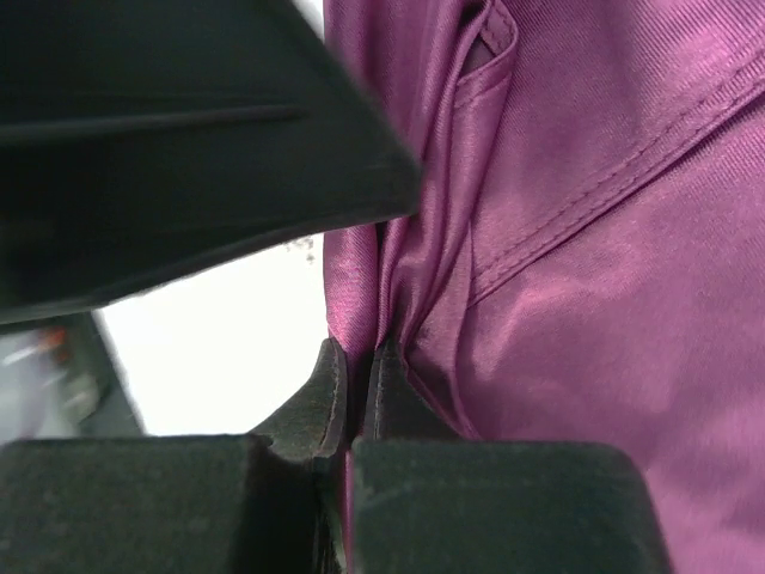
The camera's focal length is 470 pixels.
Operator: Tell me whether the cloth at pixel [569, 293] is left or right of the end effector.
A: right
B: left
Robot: A: right
